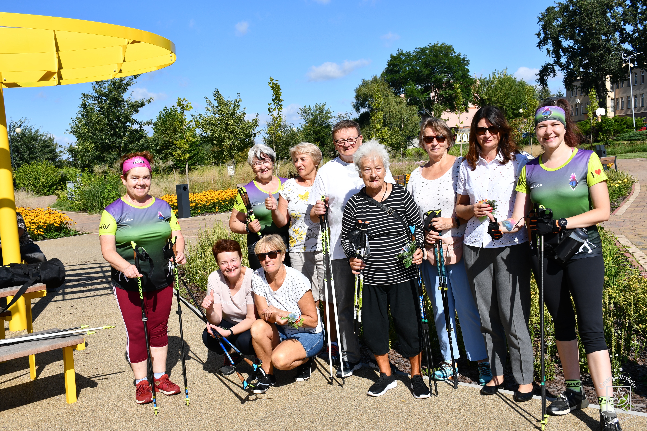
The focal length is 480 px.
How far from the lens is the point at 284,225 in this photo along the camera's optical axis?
441cm

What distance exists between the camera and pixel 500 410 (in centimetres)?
322

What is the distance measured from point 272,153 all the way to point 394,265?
1746mm

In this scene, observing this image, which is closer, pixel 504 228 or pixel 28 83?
pixel 504 228

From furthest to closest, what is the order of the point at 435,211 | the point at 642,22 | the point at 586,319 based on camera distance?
1. the point at 642,22
2. the point at 435,211
3. the point at 586,319

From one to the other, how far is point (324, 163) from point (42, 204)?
16.9m

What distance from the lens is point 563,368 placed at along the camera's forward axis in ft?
10.4

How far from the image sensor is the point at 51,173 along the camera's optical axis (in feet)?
94.2

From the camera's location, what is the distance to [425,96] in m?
63.3

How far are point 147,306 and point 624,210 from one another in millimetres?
11195

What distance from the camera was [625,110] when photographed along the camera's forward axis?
6688 centimetres

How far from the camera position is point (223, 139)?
108 ft

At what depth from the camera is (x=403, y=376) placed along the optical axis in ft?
12.8

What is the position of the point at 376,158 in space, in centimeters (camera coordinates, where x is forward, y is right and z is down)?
(347, 38, -42)

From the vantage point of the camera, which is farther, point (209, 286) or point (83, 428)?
point (209, 286)

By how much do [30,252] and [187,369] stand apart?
282 centimetres

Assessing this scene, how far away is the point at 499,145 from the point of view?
337 cm

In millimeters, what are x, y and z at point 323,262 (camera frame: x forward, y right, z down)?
(4215, -2, 418)

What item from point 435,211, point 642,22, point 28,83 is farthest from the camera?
point 642,22

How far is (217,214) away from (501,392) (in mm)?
14991

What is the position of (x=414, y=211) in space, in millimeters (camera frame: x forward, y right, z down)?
(3572, 686, -29)

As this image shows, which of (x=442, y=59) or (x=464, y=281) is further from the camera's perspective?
(x=442, y=59)

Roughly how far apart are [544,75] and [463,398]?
5893 cm
